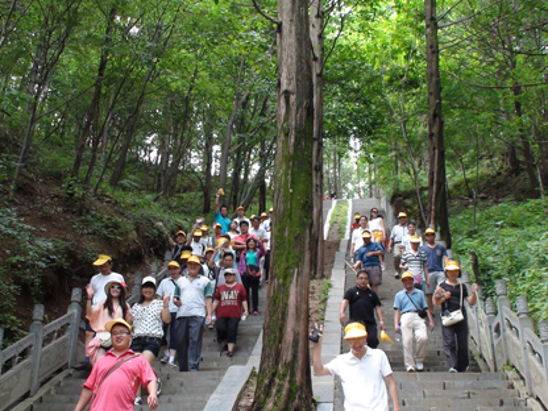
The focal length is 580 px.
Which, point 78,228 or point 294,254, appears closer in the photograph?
point 294,254

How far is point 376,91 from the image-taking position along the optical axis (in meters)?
23.0

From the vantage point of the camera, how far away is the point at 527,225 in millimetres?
17134

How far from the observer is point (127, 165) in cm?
2980

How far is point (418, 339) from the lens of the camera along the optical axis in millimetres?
9303

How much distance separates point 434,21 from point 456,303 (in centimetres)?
980

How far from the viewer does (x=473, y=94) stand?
67.9ft

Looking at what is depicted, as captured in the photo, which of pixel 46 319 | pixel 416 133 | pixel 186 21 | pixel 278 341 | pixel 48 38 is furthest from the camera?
pixel 416 133

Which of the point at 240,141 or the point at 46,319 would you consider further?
the point at 240,141

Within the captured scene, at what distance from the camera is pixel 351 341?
212 inches

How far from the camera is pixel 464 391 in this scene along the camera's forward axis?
316 inches

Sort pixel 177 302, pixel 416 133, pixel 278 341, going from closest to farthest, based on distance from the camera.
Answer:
1. pixel 278 341
2. pixel 177 302
3. pixel 416 133

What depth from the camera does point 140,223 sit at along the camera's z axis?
16924 millimetres

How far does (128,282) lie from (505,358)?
368 inches

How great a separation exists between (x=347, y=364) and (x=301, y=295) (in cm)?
197

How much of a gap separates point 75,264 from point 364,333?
9.56 meters

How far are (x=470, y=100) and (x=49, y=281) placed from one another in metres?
15.4

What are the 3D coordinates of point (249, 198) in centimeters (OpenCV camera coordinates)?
(-104, -30, 2480)

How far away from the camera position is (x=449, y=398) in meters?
7.80

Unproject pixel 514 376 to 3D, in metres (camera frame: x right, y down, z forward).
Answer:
(3.53, 2.50, 8.40)

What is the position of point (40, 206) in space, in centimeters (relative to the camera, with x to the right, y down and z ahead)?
(-591, 2, 1468)

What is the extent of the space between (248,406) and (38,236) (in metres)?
7.43

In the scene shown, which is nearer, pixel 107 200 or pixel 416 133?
pixel 107 200
